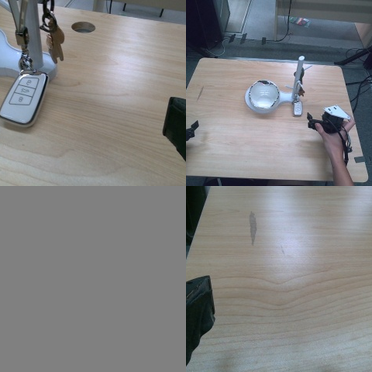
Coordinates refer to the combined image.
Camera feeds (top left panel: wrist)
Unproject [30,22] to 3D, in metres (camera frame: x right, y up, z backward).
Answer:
(-0.070, 0.080, -0.180)

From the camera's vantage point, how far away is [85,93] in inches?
8.88

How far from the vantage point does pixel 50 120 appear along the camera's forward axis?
190mm

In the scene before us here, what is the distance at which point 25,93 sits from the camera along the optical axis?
0.177 metres

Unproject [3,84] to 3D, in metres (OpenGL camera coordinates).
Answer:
(-0.123, 0.012, -0.216)

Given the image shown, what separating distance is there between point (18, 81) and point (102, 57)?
15.0 centimetres

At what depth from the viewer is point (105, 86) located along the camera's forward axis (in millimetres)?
239

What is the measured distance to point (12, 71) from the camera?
22.1 cm

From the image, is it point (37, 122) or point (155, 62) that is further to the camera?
point (155, 62)

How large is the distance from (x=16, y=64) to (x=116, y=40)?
0.189 metres

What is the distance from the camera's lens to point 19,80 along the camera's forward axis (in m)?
0.182

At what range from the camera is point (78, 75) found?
0.811ft

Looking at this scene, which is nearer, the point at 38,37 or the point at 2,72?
the point at 38,37

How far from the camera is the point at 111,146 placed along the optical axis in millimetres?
180

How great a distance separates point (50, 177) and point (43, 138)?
4.0 centimetres

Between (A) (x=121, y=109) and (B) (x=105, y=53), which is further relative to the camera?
(B) (x=105, y=53)

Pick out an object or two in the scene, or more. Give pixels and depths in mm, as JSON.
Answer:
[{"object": "key fob", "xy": [23, 98], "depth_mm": 175}, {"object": "small brass-coloured key", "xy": [56, 43], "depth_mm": 200}]

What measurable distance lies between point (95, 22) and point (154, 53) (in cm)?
14.4
